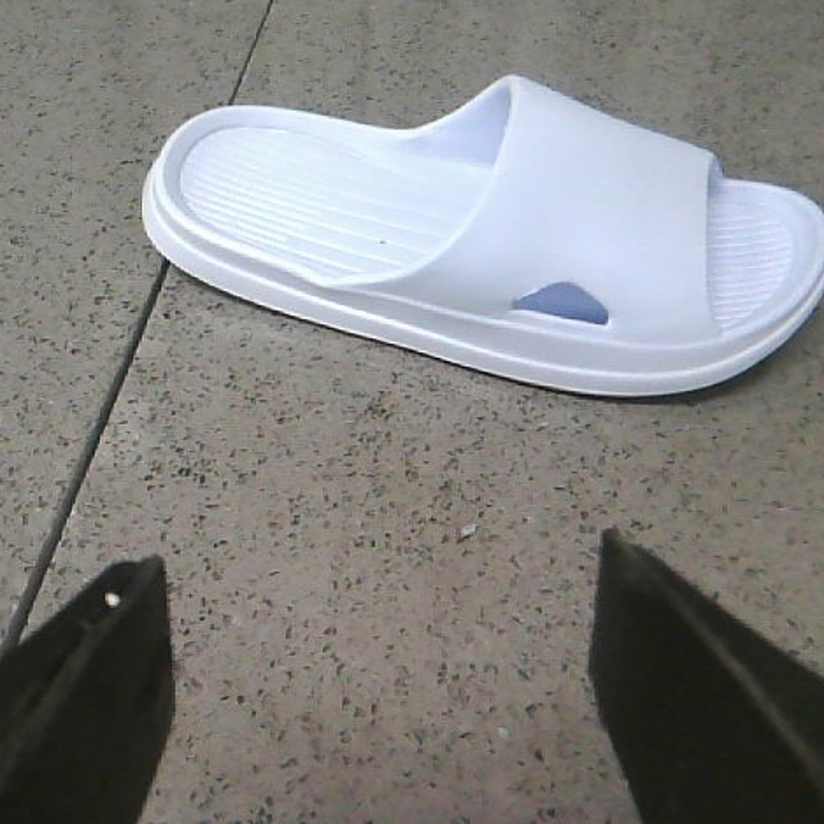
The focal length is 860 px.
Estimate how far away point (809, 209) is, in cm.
30.8
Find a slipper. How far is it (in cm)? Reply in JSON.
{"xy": [532, 237], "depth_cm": 27.1}
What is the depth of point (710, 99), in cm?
40.7
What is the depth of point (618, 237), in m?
0.277
